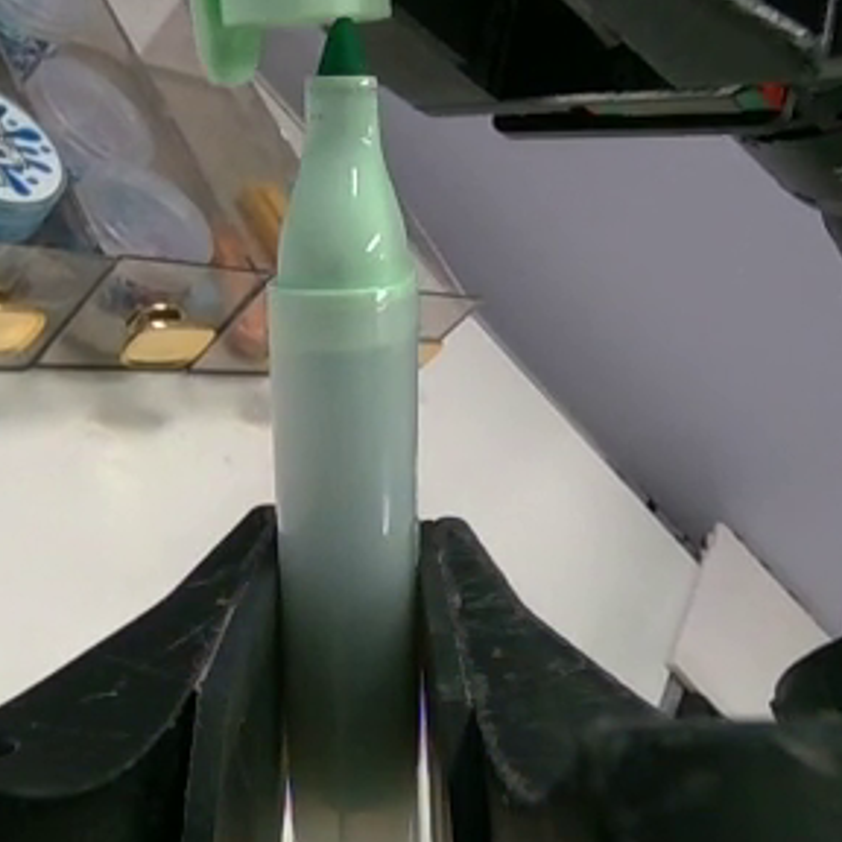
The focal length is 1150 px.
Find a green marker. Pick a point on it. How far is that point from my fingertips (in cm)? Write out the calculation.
Where the fingertips would meet: pixel (358, 534), depth ≈ 14.9 cm
Green marker: pixel (346, 305), depth ≈ 11.1 cm
Ahead = object depth − fingertip depth = 11.1 − 14.9 = -3.8 cm
Right of the fingertips ≈ 0.0 cm
Down from the fingertips ≈ -2.6 cm
Straight-line distance = √(ahead² + right² + down²) = √((-3.8)² + 0.0² + (-2.6)²) = 4.6 cm
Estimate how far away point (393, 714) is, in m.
0.082
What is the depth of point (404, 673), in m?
0.091
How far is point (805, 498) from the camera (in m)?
0.754
